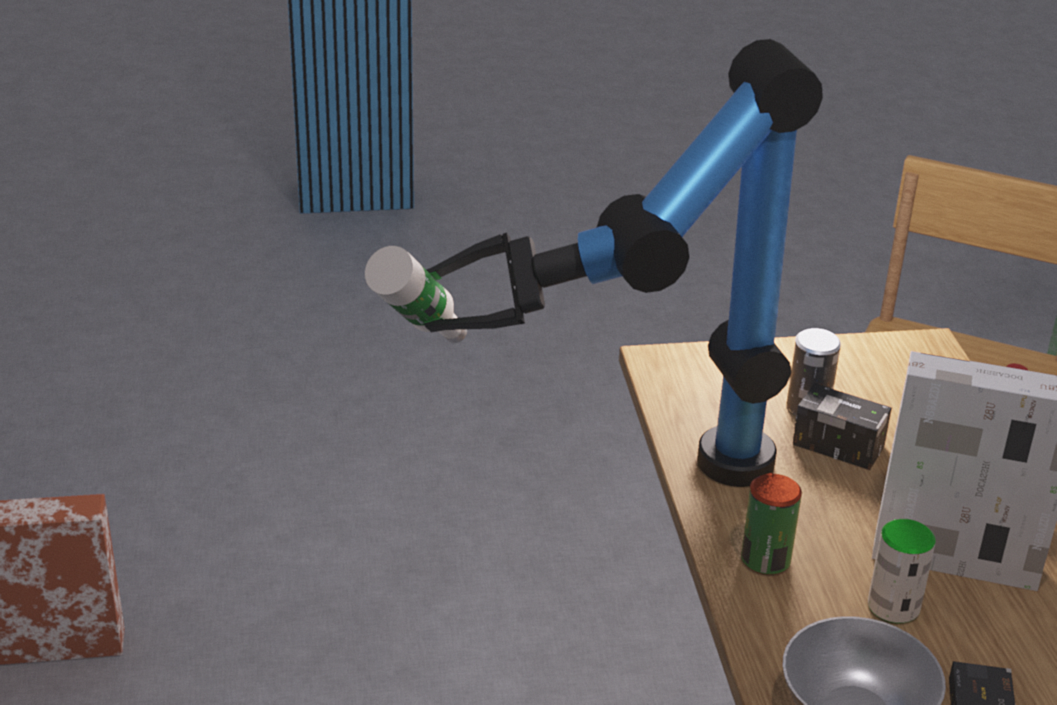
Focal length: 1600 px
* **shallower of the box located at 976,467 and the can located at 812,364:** the box
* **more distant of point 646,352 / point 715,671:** point 715,671
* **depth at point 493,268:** 4.56 m
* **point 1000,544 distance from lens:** 2.05 m
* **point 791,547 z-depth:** 2.07 m
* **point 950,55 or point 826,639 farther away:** point 950,55
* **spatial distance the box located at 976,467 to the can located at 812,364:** 0.38 m
